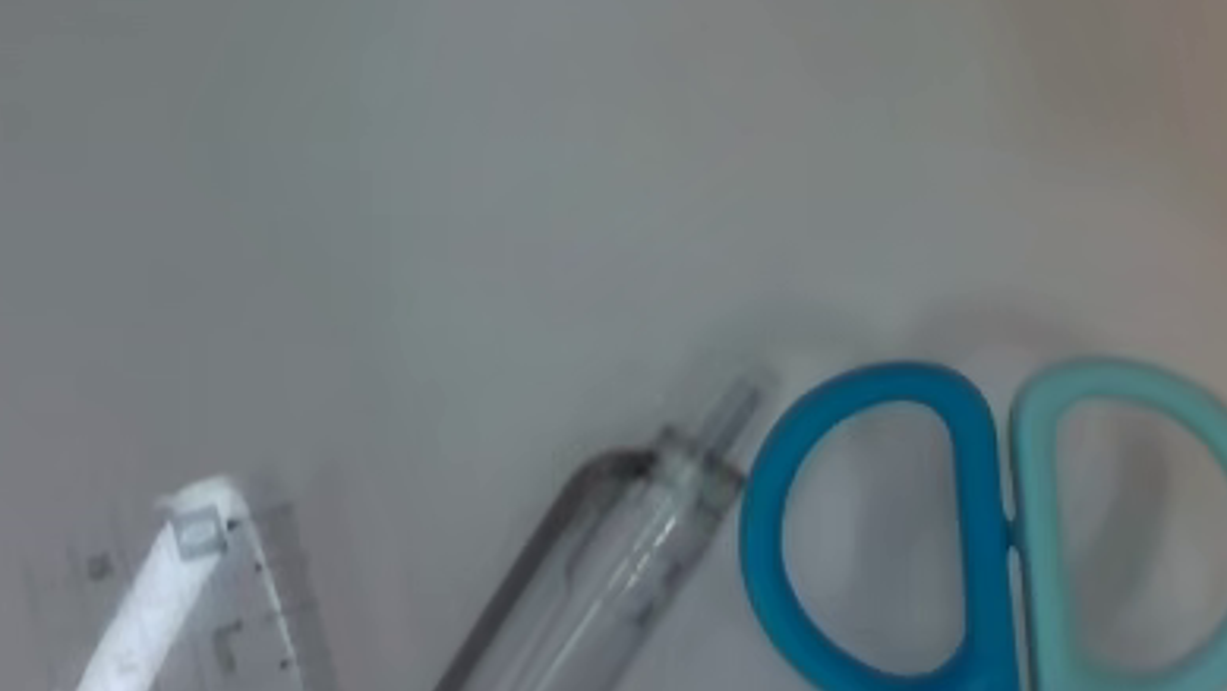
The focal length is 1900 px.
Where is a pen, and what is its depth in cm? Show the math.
Pixel: (569, 629)
Endpoints: (514, 566), (637, 648)
Span in the image = √((637 − 514)² + (648 − 566)²) = 148 px
Real span ≈ 1.6 cm
Depth = focal length × real span ÷ span in the image = 1900 × 1.6 ÷ 148 = 20.5 cm
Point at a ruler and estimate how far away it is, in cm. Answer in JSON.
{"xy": [209, 664], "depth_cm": 20.0}
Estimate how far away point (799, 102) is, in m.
0.221
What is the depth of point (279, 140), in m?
0.227
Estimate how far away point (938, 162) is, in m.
0.218
